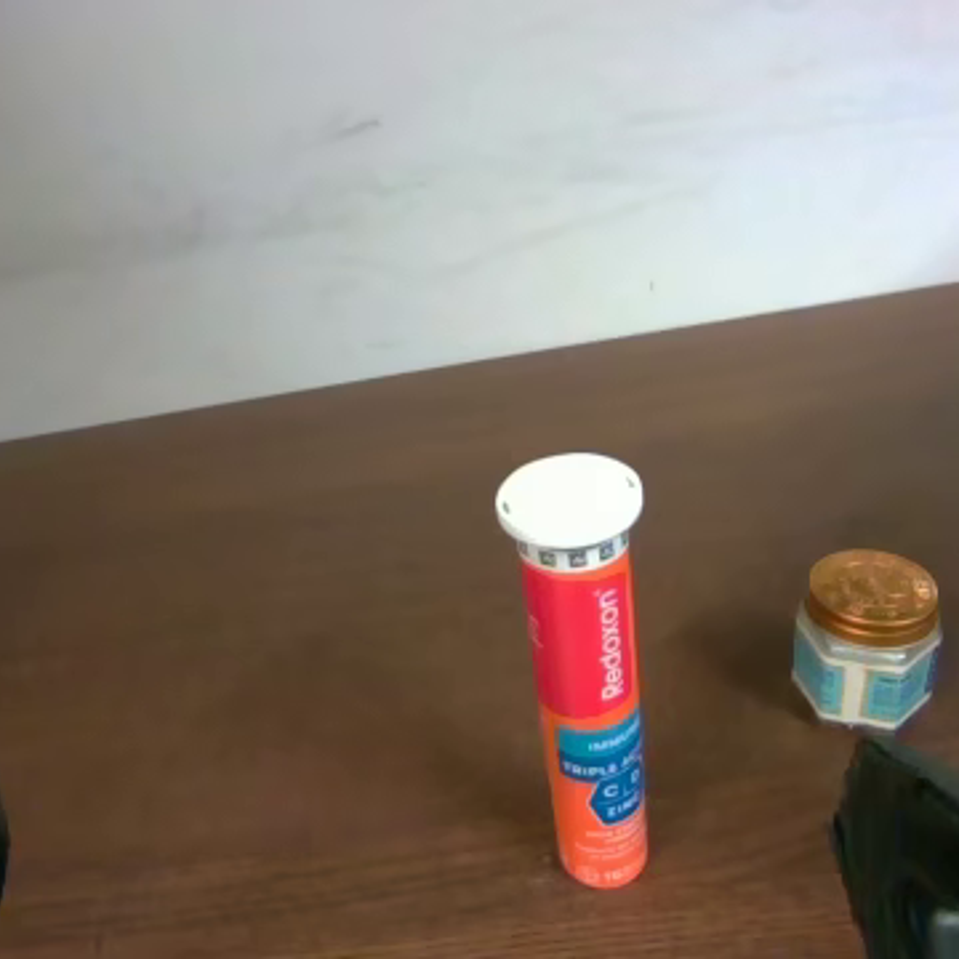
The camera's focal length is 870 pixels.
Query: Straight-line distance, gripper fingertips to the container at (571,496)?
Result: About 11.4 centimetres from the container at (571,496).
